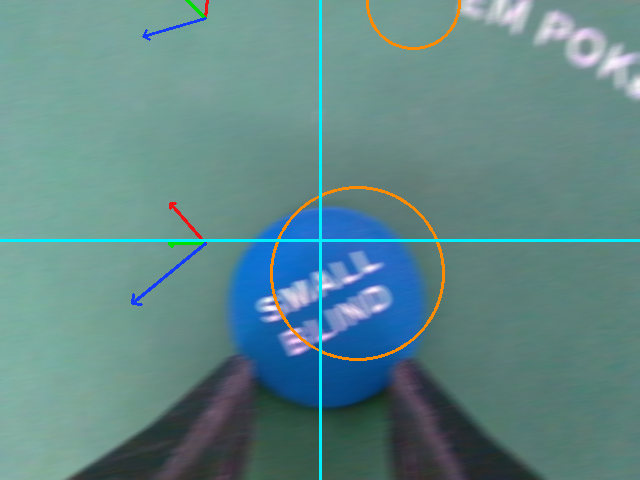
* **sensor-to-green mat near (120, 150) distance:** 0.102 m.
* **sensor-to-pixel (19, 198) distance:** 0.100 m.
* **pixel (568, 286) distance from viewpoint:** 0.102 m.
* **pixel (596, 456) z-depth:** 0.097 m.
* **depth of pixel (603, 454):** 0.097 m.
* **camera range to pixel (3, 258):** 0.098 m.
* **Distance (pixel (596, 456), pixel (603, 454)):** 0.002 m.
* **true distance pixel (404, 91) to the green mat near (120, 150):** 0.078 m.
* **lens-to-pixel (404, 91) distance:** 0.107 m.
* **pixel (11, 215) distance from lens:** 0.099 m.
